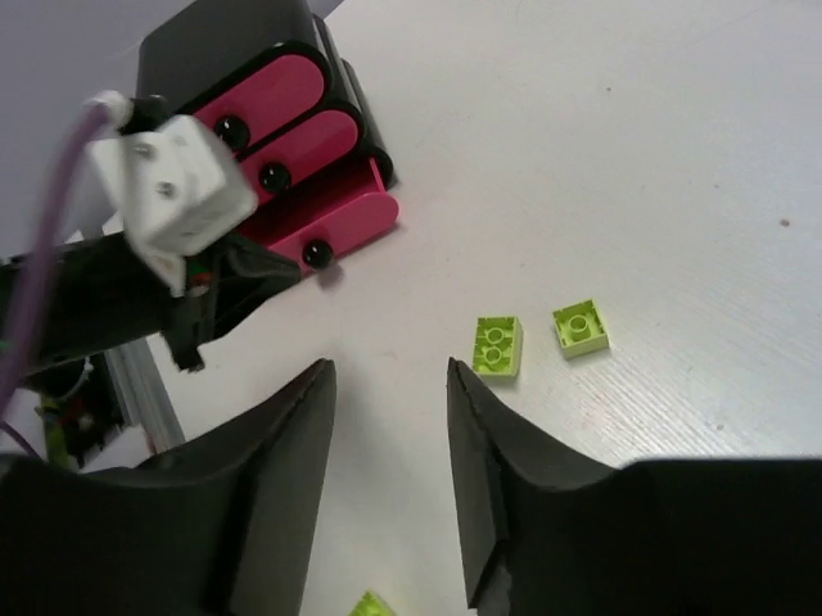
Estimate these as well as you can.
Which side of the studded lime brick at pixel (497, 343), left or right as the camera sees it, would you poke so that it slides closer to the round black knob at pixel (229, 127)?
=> right
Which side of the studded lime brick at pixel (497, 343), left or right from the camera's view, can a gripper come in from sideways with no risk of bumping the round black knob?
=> right
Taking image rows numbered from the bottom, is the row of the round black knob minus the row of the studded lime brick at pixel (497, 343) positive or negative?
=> positive
